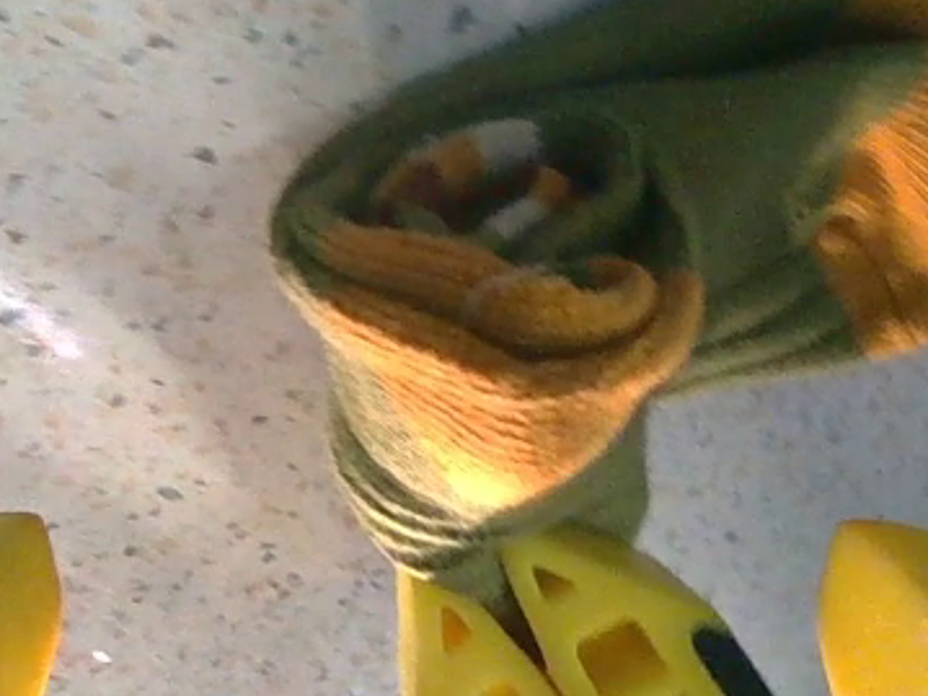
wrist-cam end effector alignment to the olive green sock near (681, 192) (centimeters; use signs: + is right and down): (3.6, -0.7)
